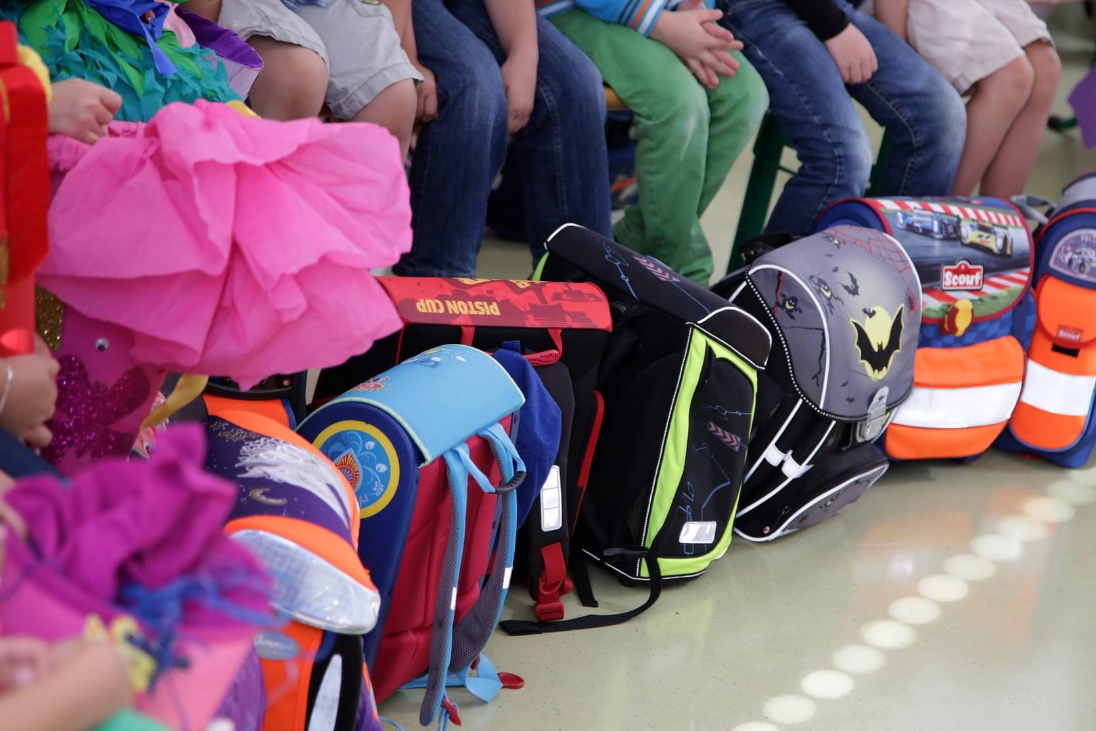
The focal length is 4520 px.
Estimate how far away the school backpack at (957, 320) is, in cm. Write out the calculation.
Endpoints: (926, 197), (926, 460)
True span ≈ 34.2 cm
Apparent span = 460 − 197 = 263 px
Distance = focal length × true span / apparent span = 4520 × 34.2 / 263 = 587.8 cm
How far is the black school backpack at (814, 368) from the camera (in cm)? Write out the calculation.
Endpoints: (812, 233), (812, 525)
True span ≈ 36.8 cm
Apparent span = 525 − 233 = 292 px
Distance = focal length × true span / apparent span = 4520 × 36.8 / 292 = 569.6 cm
